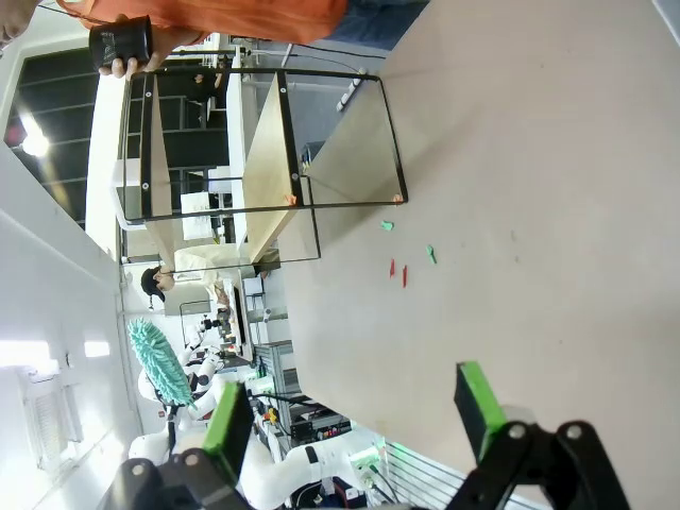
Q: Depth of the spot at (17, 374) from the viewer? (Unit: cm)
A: Its depth is about 193.7 cm.
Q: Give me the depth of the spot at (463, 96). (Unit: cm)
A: Approximately 37.6 cm.
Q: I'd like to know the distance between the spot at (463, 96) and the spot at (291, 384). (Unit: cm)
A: The distance is about 231.7 cm.
